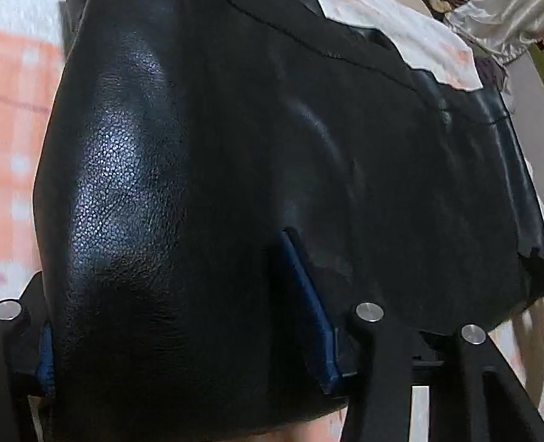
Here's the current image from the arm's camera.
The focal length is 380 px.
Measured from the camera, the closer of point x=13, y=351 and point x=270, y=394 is point x=13, y=351.
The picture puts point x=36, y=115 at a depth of 5.0 inches.
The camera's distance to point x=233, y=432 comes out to 3.8 inches.
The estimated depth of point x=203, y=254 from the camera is 3.7 inches.
